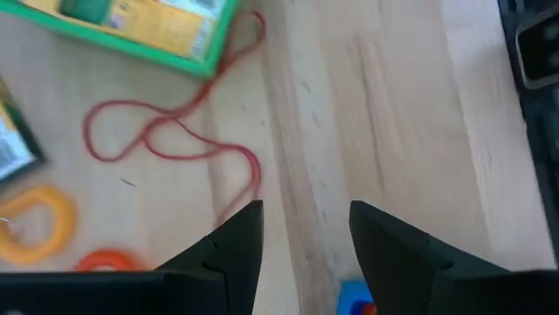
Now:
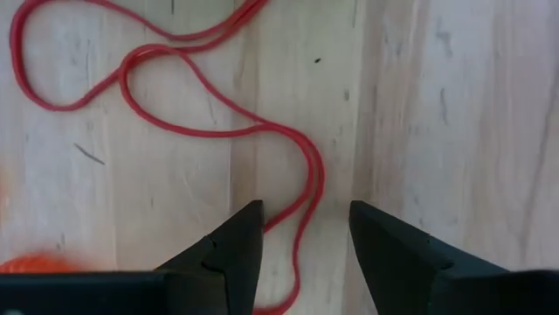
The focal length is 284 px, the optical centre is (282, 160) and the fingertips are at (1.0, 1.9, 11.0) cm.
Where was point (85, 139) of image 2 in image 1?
[125, 174]
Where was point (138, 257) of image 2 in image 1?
[162, 247]
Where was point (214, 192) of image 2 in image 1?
[201, 191]
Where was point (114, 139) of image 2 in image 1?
[142, 171]
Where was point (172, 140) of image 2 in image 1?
[173, 166]
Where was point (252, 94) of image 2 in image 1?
[213, 132]
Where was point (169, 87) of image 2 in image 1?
[169, 137]
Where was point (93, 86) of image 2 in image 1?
[128, 144]
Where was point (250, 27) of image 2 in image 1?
[206, 100]
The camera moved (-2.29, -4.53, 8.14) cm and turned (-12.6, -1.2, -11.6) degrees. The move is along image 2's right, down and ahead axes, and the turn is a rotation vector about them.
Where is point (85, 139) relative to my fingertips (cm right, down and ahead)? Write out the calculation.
Match in image 1: (125, 174)
Lens distortion: small
With the camera's turn undone = (125, 174) rotated by (12.6, 1.2, 11.6) degrees = (136, 80)
Shift in y = 80 - 139 = -59 px
Pixels from centre = 80 - 160 = -80 px
Depth = (focal length * move down - pixels from centre * move ahead) / shift = (284 * (-4.53) - (-80) * 8.14) / (-59) = (-1286.52 - (-651.2)) / (-59) = -635.32 / (-59) = 10.8 cm
Right of the camera = (x - centre x) * depth / focal length = (85 - 282) * 10.8 / 284 = -7.5 cm
Down from the camera = (y - centre y) * depth / focal length = (139 - 160) * 10.8 / 284 = -0.8 cm
Offset = (right, down, depth) - fingertips = (-7.5, -0.8, 10.8) - (1.0, 1.9, 11.0) = (-8.5, -2.7, -0.2) cm
Between the fingers? no
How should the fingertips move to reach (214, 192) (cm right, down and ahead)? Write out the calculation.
Match in image 1: (201, 191)
Lens distortion: small
With the camera's turn undone = (201, 191) rotated by (12.6, 1.2, 11.6) degrees = (209, 112)
Shift in y = 112 - 192 = -80 px
Pixels from centre = 112 - 160 = -48 px
Depth = (focal length * move down - pixels from centre * move ahead) / shift = (284 * (-4.53) - (-48) * 8.14) / (-80) = (-1286.52 - (-390.72)) / (-80) = -895.8 / (-80) = 11.2 cm
Right of the camera = (x - centre x) * depth / focal length = (214 - 282) * 11.2 / 284 = -2.7 cm
Down from the camera = (y - centre y) * depth / focal length = (192 - 160) * 11.2 / 284 = 1.3 cm
Offset = (right, down, depth) - fingertips = (-2.7, 1.3, 11.2) - (1.0, 1.9, 11.0) = (-3.7, -0.6, 0.2) cm
Between the fingers? maybe
